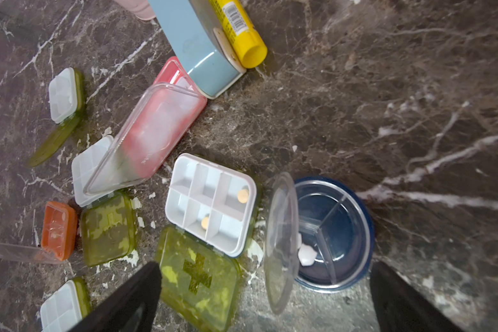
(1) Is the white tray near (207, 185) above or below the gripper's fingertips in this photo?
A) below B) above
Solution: B)
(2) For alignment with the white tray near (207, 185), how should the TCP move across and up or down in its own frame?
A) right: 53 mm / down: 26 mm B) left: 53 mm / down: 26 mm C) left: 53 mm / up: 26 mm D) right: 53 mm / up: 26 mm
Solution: B)
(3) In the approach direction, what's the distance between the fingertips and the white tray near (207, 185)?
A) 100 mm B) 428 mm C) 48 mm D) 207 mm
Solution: A)
